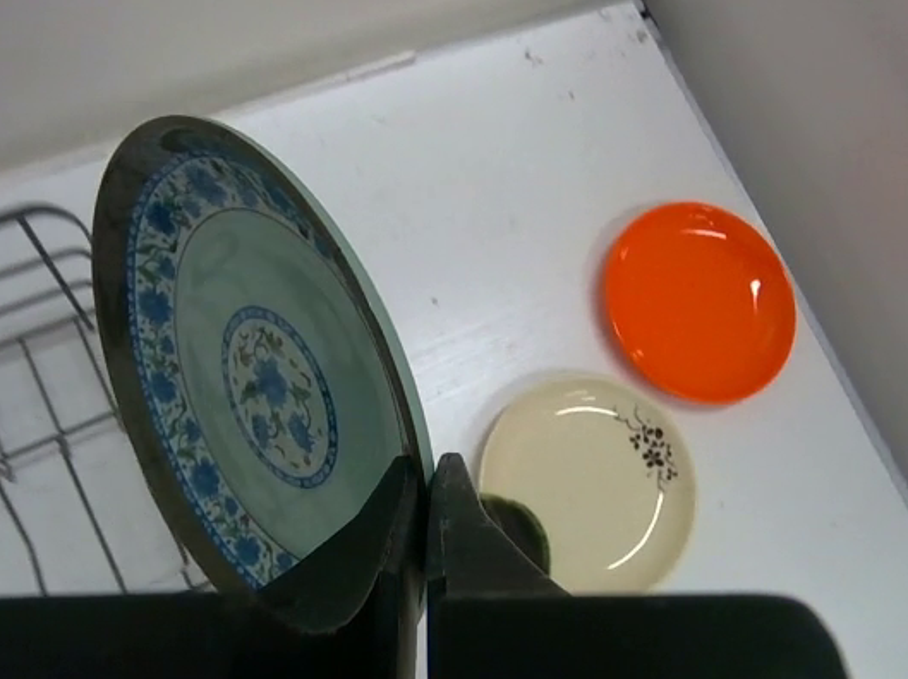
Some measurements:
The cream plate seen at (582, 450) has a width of 15cm.
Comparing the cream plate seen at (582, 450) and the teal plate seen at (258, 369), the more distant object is the cream plate.
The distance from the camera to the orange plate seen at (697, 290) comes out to 49cm.
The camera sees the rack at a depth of 38cm.
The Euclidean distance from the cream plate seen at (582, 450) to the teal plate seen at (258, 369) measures 31cm.
